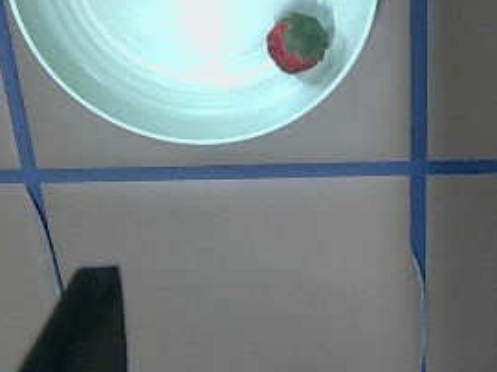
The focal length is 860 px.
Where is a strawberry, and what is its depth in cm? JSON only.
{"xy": [296, 41], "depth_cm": 45.0}
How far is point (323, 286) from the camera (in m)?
0.553
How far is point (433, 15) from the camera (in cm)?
47.7
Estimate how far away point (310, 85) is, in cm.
47.8
